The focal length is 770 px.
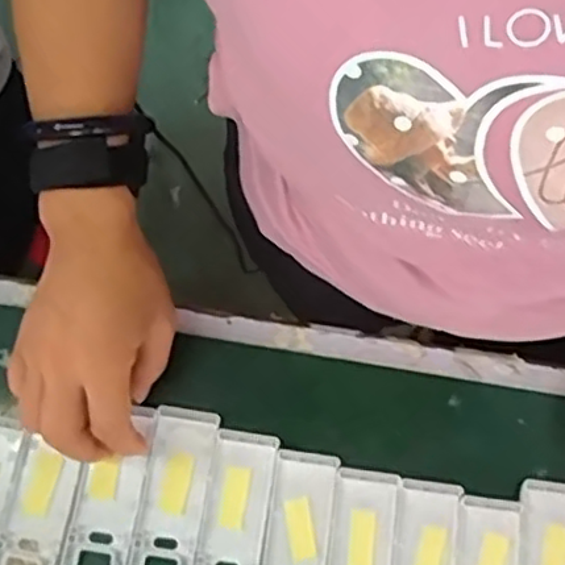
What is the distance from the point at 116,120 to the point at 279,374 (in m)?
0.196

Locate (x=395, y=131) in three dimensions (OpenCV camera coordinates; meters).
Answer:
(0.035, -0.047, 0.235)

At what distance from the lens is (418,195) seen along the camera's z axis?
0.860ft

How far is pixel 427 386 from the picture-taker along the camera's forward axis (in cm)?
51.4

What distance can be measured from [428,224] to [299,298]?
0.330 metres

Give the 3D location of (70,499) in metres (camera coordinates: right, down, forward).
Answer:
(-0.129, 0.131, 0.483)

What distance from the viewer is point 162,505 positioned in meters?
0.486

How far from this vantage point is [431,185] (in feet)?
0.822

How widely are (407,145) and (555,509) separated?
34.3 centimetres

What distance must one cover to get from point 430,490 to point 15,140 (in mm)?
496

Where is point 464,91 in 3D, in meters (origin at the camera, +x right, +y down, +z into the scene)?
(0.053, -0.055, 0.221)

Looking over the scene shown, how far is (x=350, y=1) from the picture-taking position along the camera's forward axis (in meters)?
0.213

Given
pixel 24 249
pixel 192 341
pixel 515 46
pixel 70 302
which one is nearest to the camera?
pixel 515 46

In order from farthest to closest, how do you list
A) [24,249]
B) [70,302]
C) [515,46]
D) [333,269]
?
1. [24,249]
2. [333,269]
3. [70,302]
4. [515,46]

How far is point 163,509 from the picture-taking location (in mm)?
486

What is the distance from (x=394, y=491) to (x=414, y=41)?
340 millimetres

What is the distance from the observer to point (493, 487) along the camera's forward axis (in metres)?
0.498

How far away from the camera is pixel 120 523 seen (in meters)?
0.484

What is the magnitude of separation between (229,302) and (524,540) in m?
0.786

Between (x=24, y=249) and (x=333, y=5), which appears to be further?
(x=24, y=249)

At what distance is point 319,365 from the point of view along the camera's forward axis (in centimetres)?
51.2

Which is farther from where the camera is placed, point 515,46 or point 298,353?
point 298,353

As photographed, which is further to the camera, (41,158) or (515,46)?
(41,158)
